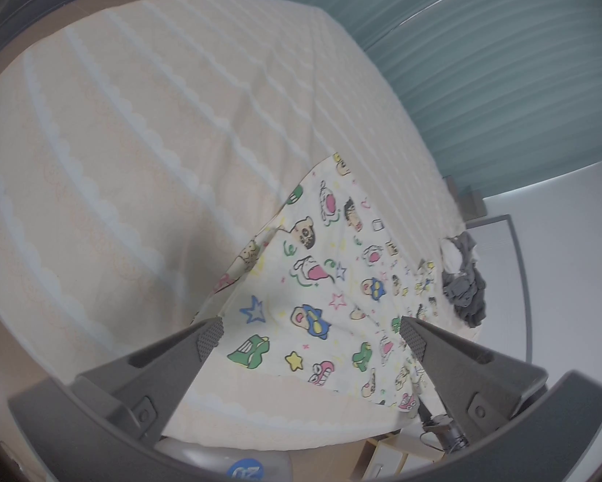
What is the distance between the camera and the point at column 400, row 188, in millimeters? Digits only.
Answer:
500
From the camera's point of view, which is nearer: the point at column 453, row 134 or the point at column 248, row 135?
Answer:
point at column 248, row 135
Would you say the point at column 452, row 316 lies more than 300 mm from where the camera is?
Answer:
yes
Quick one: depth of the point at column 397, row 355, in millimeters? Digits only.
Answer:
323
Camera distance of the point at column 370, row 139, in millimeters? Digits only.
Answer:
434
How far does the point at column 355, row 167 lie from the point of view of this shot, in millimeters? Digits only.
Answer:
354
